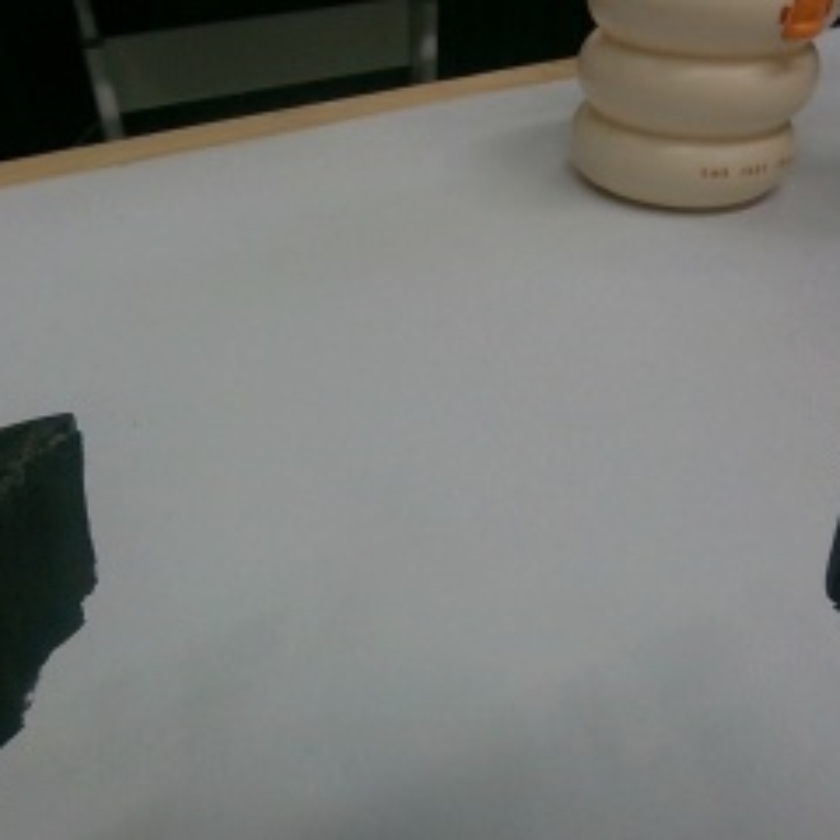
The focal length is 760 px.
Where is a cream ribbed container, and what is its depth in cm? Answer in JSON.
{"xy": [701, 68], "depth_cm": 30.5}
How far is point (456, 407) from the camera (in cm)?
24.0
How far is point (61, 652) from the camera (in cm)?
17.4
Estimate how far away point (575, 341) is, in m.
0.267
